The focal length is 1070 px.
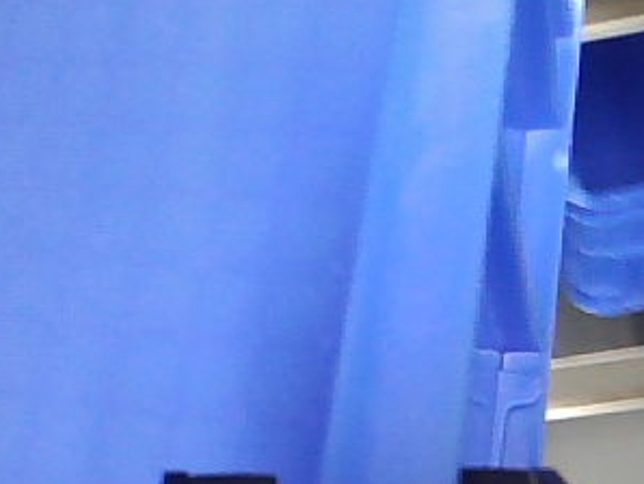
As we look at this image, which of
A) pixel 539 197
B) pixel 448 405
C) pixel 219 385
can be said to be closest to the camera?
pixel 448 405

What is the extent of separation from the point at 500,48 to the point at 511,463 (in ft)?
0.315

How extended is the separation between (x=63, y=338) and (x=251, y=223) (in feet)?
0.205

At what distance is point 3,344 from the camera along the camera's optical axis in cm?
30.5

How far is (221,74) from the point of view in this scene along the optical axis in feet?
1.059

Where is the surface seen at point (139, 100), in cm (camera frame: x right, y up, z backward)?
(-5.6, 4.3, -32.5)

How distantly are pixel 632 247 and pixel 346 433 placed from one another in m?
0.820

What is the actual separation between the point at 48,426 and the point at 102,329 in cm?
3.0

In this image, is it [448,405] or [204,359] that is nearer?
[448,405]

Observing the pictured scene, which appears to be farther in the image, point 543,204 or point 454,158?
point 543,204

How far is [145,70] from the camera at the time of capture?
328 mm

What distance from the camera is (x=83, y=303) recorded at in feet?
1.002

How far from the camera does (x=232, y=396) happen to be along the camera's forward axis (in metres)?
0.283

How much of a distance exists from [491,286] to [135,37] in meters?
0.196

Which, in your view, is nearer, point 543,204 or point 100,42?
point 543,204

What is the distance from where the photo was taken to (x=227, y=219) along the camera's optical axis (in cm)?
30.6

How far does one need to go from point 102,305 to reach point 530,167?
14.2cm

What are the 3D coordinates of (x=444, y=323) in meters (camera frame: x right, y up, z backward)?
(0.013, -0.009, -0.113)

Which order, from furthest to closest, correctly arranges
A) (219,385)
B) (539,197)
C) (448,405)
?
(219,385)
(539,197)
(448,405)

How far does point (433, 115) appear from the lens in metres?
0.122

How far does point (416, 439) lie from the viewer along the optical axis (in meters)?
0.107

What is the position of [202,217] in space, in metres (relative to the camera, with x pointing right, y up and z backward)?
(-0.035, 0.007, -0.308)

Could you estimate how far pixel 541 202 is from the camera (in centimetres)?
21.2
